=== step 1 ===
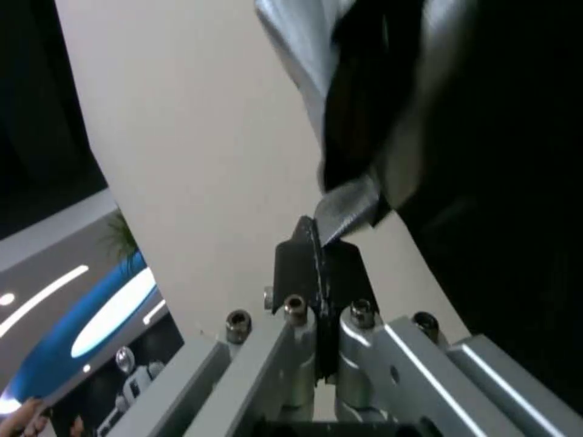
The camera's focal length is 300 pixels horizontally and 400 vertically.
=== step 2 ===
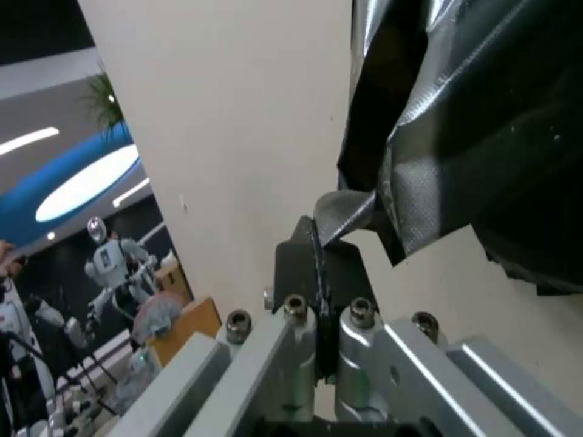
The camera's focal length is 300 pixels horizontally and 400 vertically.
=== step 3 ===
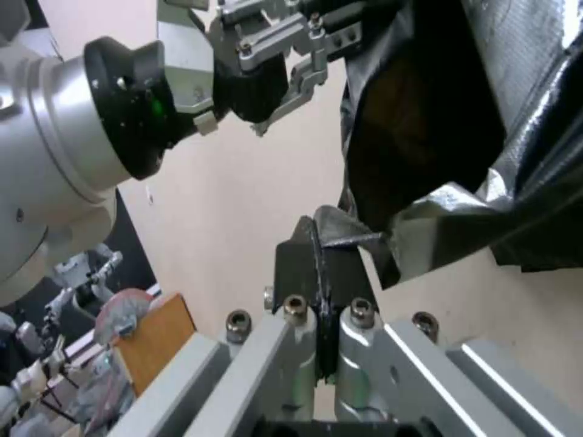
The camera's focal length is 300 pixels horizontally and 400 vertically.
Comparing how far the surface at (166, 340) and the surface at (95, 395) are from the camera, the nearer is the surface at (166, 340).
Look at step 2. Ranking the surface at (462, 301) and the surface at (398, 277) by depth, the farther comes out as the surface at (398, 277).
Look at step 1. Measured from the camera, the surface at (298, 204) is 0.45 m away.
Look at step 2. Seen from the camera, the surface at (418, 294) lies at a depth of 0.48 m.
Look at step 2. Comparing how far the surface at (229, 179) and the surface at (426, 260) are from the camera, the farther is the surface at (229, 179).
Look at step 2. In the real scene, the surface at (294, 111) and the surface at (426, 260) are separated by 0.30 m, point to point.
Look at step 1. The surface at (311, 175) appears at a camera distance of 0.41 m.
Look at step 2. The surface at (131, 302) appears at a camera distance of 2.63 m.
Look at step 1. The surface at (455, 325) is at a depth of 0.32 m.
